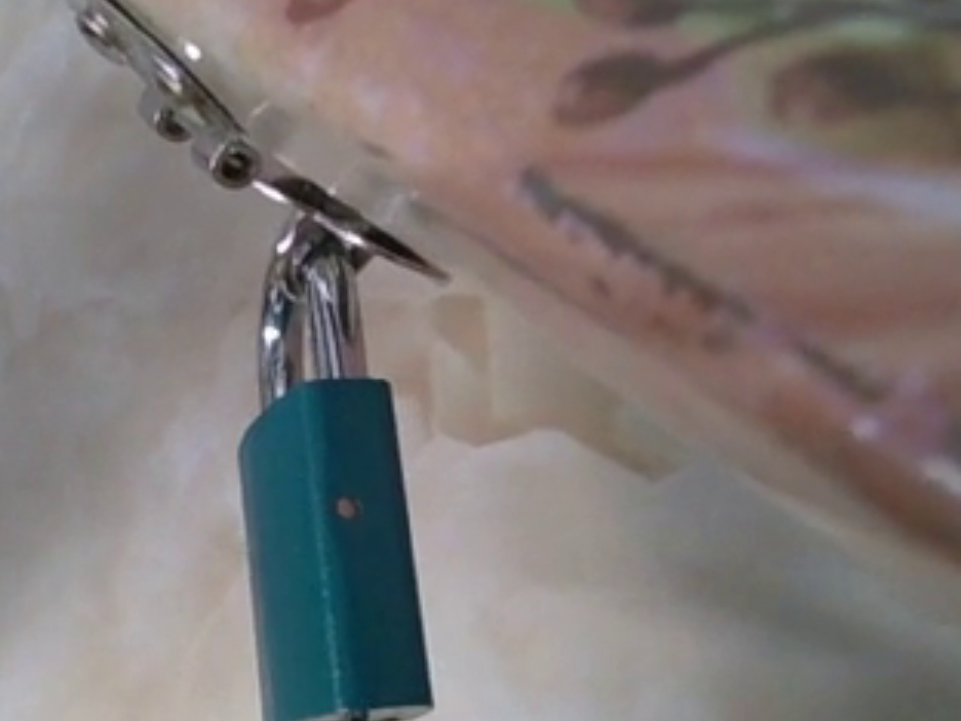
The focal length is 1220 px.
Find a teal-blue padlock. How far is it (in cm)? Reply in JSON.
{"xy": [337, 599], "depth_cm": 8.4}
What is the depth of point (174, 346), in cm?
20.6
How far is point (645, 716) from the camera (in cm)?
12.4
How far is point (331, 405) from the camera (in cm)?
8.8
